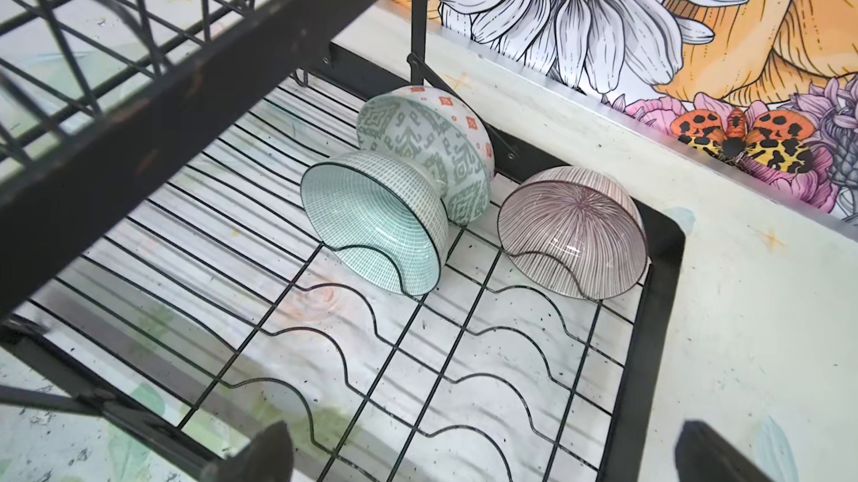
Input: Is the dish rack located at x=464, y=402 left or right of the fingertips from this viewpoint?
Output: left
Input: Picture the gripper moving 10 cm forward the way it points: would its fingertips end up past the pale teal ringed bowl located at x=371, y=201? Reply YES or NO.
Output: NO
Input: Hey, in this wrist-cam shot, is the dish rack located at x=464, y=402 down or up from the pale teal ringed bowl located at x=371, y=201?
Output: down
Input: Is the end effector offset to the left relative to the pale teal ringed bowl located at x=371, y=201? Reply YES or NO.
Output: NO
